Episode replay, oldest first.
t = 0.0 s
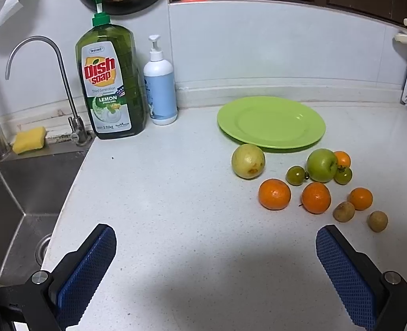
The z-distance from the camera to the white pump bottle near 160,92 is 454 millimeters.
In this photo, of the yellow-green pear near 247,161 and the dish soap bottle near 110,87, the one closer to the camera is the yellow-green pear.
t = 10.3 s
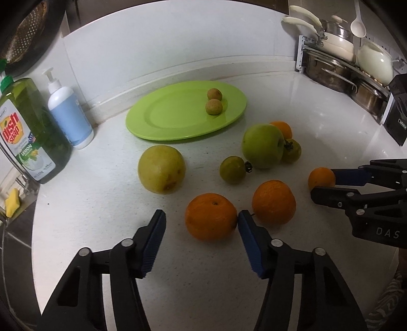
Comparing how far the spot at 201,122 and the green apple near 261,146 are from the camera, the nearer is the green apple near 261,146.
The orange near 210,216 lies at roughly 109 millimeters from the camera.
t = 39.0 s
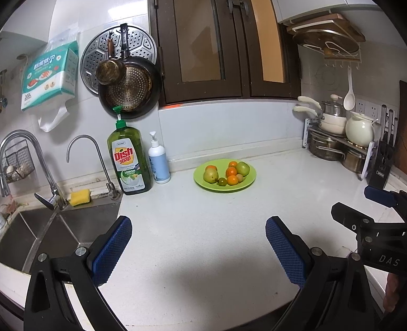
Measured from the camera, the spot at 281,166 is 614 millimeters away.
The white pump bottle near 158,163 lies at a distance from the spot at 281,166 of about 476 millimeters.
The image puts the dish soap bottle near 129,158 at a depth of 457 millimeters.
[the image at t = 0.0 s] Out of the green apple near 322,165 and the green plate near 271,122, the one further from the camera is the green plate.
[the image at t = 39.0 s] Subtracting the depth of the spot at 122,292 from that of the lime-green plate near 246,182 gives 298 millimeters.
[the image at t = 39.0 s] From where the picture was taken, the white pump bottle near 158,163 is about 527 millimeters away.
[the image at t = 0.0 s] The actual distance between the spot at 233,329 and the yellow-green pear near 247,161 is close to 215 millimeters.
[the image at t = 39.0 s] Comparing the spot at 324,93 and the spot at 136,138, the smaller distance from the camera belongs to the spot at 136,138.
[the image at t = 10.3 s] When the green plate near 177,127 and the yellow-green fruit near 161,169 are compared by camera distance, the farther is the green plate.
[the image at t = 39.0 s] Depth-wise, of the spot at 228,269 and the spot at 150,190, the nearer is the spot at 228,269.
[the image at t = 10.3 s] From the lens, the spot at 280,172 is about 166 millimeters away.
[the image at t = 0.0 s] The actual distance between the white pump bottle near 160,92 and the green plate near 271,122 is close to 230 millimeters.
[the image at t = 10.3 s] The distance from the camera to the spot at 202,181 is 170 millimeters.
